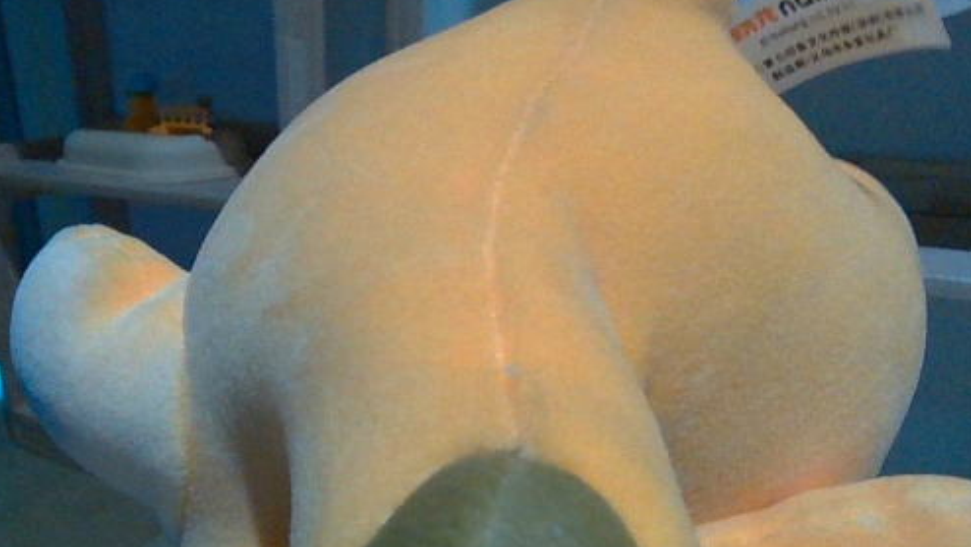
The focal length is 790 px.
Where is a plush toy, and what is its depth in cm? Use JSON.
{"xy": [543, 270], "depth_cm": 8.3}
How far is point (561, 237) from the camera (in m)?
0.090
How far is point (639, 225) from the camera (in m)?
0.099
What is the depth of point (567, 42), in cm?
11.7
